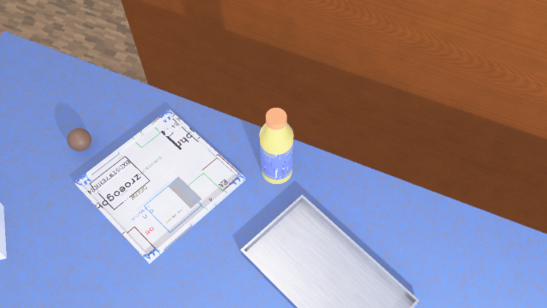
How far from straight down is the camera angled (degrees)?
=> 30
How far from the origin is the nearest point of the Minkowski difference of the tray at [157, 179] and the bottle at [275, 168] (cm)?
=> 3
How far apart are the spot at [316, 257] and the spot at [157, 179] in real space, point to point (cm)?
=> 29
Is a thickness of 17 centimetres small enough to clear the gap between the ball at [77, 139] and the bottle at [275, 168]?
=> Yep.
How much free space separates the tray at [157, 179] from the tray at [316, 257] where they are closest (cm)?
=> 9
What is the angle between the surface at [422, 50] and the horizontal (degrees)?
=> 90
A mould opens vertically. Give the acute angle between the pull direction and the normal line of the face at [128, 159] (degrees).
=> 0
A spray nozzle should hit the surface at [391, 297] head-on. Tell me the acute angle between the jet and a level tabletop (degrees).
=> 90
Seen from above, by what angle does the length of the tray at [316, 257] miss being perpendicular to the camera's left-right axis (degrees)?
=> 43
